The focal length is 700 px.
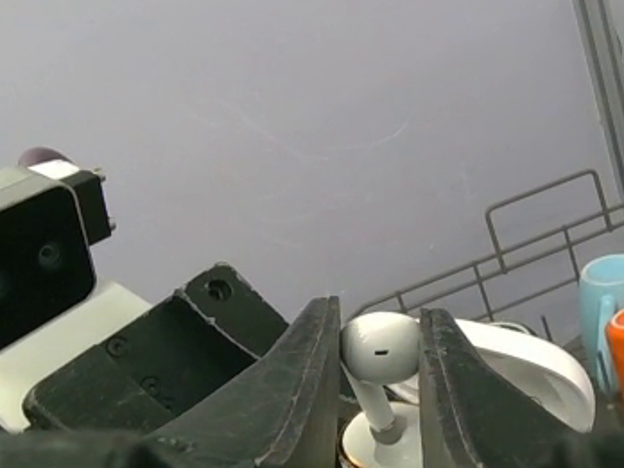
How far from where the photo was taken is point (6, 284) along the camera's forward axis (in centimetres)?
20.2

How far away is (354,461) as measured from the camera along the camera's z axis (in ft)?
0.51

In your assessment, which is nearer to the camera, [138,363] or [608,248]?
[138,363]

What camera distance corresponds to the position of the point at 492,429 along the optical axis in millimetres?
80

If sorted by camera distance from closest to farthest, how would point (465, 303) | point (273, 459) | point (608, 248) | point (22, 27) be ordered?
point (273, 459) < point (22, 27) < point (465, 303) < point (608, 248)

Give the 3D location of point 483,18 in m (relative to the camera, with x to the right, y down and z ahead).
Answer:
(0.188, -0.237, 0.758)

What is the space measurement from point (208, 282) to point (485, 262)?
61.6cm

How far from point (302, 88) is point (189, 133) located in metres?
0.12

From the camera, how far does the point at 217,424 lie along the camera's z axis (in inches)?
3.35

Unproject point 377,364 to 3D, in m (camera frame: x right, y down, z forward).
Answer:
(0.013, 0.027, 0.142)

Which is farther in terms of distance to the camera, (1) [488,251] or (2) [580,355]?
(1) [488,251]

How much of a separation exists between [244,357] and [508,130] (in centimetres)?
65.1

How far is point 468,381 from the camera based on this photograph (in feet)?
0.32

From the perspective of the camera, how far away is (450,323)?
0.425 feet

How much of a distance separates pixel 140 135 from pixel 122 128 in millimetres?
16

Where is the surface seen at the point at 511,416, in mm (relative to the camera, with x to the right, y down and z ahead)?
(25, 23, 85)

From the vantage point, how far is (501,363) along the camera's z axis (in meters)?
0.14

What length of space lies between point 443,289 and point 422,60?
0.821ft

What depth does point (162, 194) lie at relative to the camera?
65.7cm

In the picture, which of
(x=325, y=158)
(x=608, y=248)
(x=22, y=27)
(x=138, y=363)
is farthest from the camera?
(x=608, y=248)

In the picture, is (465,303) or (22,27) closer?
(22,27)

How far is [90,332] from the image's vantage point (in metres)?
0.22

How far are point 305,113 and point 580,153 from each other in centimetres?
36.1
